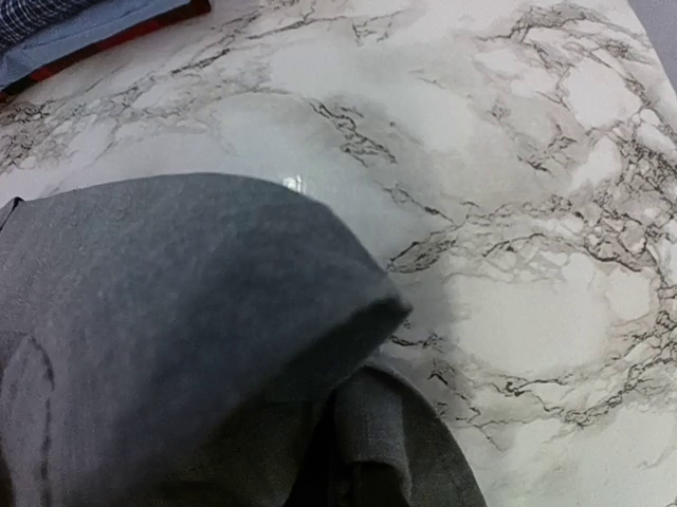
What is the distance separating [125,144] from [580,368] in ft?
0.750

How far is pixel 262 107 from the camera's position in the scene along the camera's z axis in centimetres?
14.6

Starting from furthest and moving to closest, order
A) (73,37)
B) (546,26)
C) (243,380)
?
(546,26), (73,37), (243,380)

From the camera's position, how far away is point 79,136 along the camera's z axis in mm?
150

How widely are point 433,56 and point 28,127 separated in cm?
22.4

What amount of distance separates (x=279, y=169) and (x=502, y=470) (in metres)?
0.157

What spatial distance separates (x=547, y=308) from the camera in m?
0.130

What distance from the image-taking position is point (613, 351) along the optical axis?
0.126 meters

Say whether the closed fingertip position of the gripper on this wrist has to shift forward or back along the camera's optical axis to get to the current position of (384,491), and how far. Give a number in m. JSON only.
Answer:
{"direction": "back", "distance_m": 0.033}

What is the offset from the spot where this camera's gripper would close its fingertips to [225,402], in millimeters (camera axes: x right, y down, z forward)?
(-30, -9, 0)

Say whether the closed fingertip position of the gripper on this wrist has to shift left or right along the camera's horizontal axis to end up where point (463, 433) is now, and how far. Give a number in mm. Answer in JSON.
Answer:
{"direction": "right", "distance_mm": 52}

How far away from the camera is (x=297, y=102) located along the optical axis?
145 millimetres

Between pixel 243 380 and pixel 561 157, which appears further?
pixel 561 157

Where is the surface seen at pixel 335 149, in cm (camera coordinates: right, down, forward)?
(0.2, -4.0, 14.2)

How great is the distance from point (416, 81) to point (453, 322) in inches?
4.02

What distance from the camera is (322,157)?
5.58 inches

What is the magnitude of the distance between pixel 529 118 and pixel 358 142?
0.080 meters

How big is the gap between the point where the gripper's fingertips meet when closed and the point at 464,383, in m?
0.062

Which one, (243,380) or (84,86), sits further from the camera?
(84,86)

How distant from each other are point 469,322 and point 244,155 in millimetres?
111

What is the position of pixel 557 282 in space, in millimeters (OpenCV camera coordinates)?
(95, 13, 132)

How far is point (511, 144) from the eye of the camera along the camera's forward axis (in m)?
0.139

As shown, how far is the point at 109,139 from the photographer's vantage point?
14.8 centimetres

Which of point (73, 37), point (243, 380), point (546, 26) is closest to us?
point (243, 380)

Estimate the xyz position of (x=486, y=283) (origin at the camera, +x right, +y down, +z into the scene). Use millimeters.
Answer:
(61, 13, 133)

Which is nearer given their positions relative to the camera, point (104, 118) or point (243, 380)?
point (243, 380)

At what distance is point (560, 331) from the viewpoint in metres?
0.129
